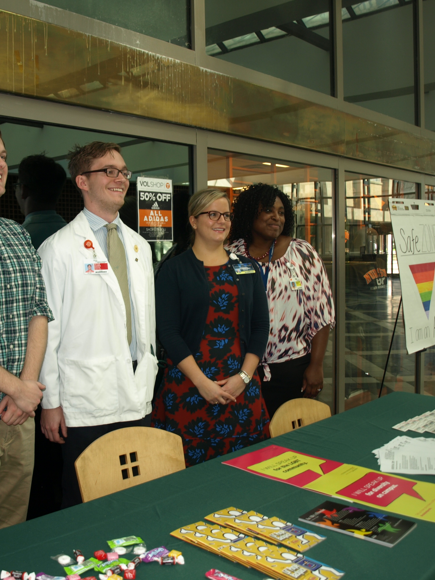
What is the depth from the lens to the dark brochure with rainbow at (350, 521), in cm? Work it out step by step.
Edges: (309, 510), (404, 536)
Physical size across the view ≈ 23.1 cm
Apparent size = √((404 - 309)² + (536 - 510)²) = 98 px
Focal length ≈ 500 px
Depth = focal length · physical size / apparent size = 500 · 23.1 / 98 = 117.9 cm
